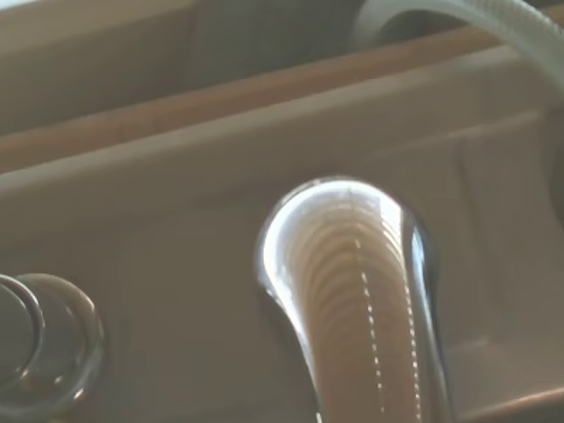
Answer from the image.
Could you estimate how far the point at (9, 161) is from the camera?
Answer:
The point at (9, 161) sits about 319 mm away.
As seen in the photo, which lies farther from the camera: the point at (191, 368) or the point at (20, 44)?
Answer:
Looks like the point at (20, 44).
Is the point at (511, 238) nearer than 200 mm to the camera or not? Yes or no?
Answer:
no
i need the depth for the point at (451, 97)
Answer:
About 297 mm.
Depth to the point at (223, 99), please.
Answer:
The depth is 325 mm.
